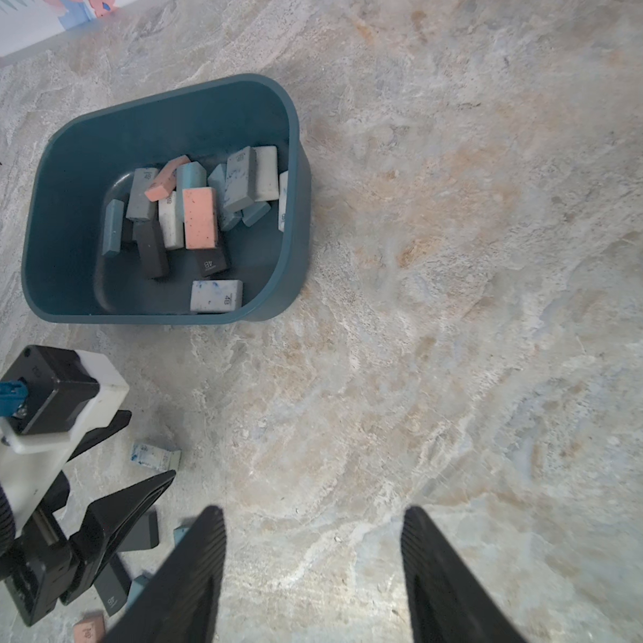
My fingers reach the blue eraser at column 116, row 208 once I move 180 mm to the left, 28 mm up and 265 mm forward.
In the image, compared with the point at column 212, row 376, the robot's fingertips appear lower.
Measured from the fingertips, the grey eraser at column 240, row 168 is 252 mm away.
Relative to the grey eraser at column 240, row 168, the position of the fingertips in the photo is lower.
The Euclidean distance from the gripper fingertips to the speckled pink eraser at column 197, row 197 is 254 mm.
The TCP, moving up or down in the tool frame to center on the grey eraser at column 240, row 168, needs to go 62 mm up.
